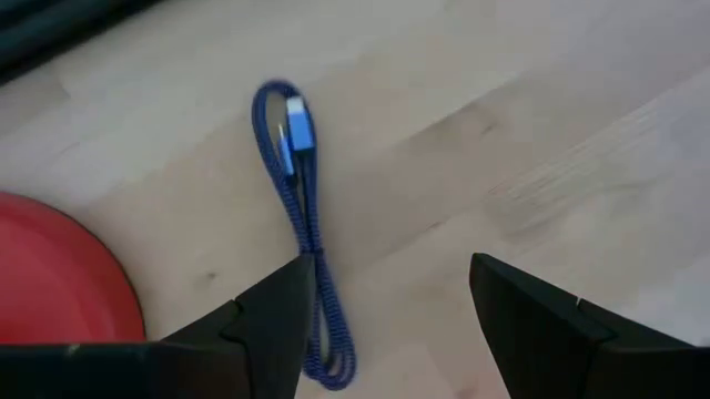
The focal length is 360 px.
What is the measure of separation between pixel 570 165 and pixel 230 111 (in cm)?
17.8

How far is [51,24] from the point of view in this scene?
0.147m

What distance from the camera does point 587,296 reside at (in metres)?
0.196

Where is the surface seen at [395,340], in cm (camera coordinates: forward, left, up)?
(18.9, -2.0, -7.2)

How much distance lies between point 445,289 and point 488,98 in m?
0.102

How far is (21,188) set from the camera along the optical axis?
166mm

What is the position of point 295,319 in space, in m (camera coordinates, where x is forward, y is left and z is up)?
(0.085, 0.015, -0.027)

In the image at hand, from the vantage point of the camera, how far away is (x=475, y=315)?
192 mm

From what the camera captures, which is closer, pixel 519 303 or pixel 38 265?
pixel 519 303

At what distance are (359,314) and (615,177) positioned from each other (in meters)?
0.156

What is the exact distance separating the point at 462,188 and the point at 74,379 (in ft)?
0.568

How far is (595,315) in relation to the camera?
68 millimetres

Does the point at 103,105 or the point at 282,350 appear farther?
the point at 103,105

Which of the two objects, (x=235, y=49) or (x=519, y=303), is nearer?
(x=519, y=303)

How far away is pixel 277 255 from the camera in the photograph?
7.09 inches

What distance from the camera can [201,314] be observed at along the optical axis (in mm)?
179

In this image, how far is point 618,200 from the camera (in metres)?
0.194

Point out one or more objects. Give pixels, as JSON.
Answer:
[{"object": "dark-blue braided USB cable", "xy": [300, 211]}]
